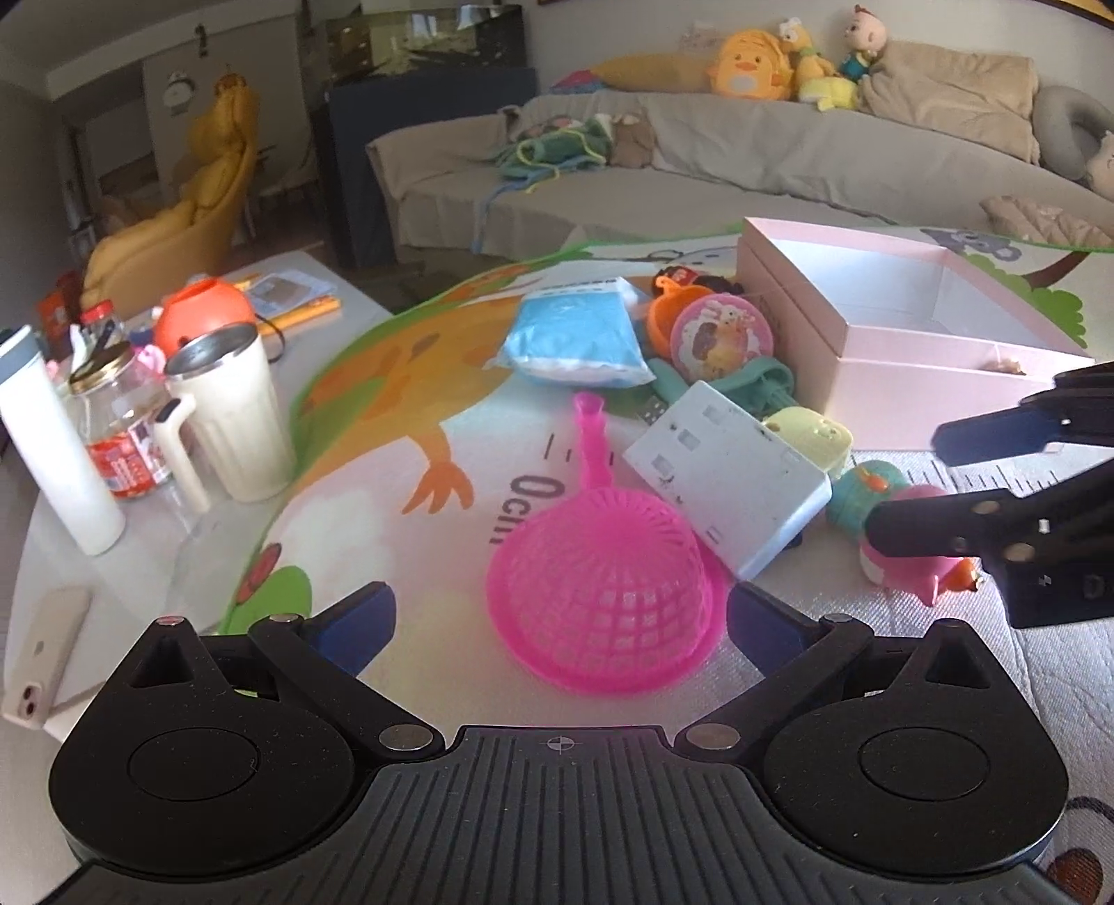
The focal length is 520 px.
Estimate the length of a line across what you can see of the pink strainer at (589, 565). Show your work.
Physical span: about 7.0 cm
Edge pixels: (497, 632), (671, 507)
Span in pixels = sqrt((671 - 497)^2 + (632 - 507)^2) = 214 px
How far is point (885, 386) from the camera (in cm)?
20.6
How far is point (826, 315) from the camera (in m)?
0.215
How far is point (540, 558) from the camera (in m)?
0.163
